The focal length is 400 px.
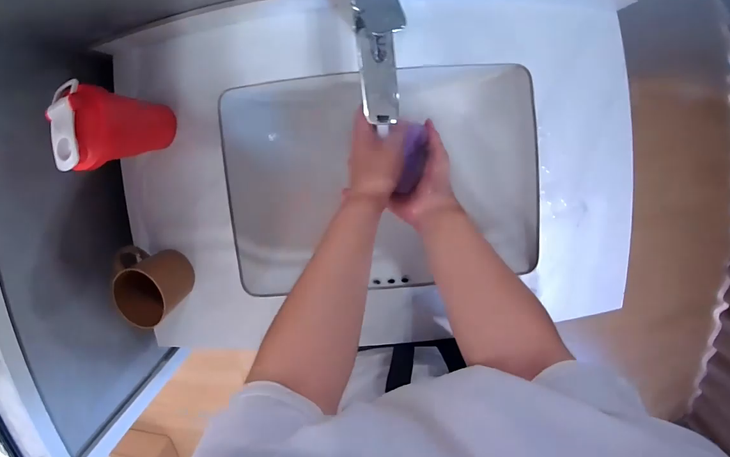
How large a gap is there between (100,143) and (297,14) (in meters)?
0.31

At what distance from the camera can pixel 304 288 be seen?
416 millimetres

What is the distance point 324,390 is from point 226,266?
0.26 meters

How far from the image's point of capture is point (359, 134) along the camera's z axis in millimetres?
457

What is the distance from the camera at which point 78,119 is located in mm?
308

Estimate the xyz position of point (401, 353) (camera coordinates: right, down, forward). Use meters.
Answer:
(0.054, 0.179, 0.544)

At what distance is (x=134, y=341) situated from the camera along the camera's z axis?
23.87 inches

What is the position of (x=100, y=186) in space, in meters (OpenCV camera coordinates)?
(-0.403, -0.060, 0.501)

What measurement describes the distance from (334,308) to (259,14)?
0.40 metres

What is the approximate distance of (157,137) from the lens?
470 millimetres

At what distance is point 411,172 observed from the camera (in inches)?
19.81

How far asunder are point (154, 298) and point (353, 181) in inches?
11.72

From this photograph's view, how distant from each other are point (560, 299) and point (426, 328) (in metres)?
0.22

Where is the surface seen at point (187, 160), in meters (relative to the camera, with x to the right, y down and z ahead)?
(-0.252, -0.096, 0.515)

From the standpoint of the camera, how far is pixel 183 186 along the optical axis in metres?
0.52

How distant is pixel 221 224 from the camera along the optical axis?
1.749 ft

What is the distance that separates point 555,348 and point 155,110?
21.86 inches

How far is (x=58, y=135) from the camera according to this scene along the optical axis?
30.4cm
